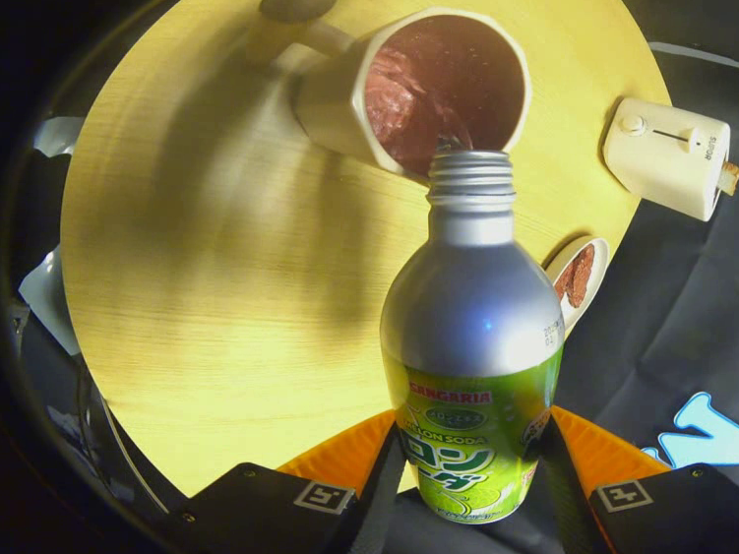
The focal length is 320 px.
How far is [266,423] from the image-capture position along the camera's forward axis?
0.313m

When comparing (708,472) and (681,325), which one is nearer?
(708,472)

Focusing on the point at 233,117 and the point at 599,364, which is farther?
the point at 599,364

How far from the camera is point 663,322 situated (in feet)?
1.440

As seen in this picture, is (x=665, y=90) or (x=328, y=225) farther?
(x=665, y=90)

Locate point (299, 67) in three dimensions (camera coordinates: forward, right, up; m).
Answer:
(0.170, -0.063, 0.157)

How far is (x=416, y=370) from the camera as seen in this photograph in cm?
9.1

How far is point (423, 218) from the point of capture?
0.274 metres

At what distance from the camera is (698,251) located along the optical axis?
38.7cm

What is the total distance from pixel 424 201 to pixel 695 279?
0.597 m

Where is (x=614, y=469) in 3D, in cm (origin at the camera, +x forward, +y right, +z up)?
(6.3, 7.1, -7.4)

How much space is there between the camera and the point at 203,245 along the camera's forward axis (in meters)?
0.211

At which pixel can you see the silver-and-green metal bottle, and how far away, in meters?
[471, 331], 0.081 meters

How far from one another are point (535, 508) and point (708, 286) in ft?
2.678

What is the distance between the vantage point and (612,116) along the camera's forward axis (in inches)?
11.53

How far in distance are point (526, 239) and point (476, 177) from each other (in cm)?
30.6

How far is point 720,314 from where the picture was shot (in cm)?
33.5

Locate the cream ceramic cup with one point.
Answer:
[329,109]

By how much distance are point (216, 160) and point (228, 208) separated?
0.039 meters
